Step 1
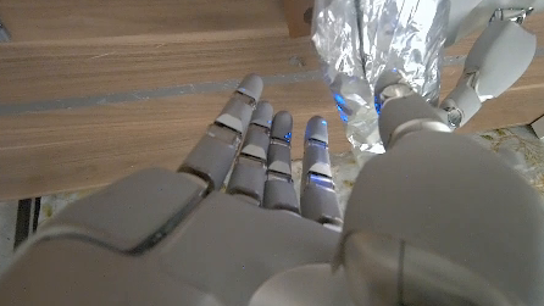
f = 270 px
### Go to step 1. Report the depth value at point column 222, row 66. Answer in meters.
0.361 metres

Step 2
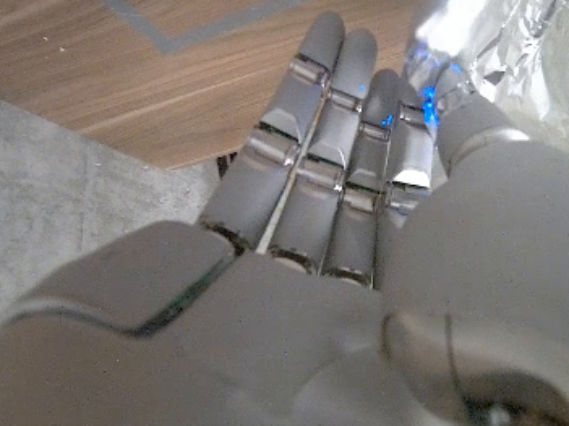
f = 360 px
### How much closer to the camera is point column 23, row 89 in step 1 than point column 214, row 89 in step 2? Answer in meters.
0.168 metres

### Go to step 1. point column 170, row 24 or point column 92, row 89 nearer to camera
Point column 170, row 24

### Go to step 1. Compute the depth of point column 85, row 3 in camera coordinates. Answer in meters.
0.279 metres

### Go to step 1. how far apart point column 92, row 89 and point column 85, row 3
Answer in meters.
0.120 metres

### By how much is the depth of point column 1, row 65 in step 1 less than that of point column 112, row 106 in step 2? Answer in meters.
0.227 metres

